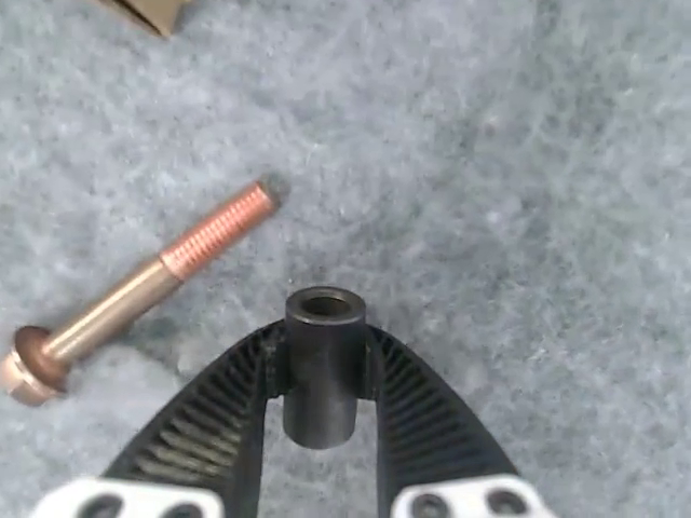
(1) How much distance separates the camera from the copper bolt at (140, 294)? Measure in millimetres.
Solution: Roughly 117 millimeters from the viewpoint.
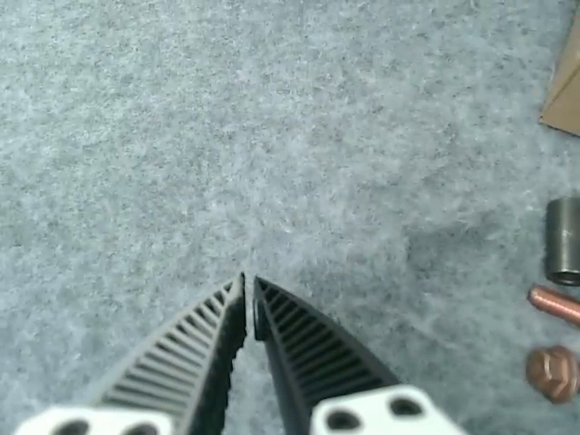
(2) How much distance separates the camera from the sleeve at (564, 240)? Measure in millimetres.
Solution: Roughly 164 millimeters from the viewpoint.
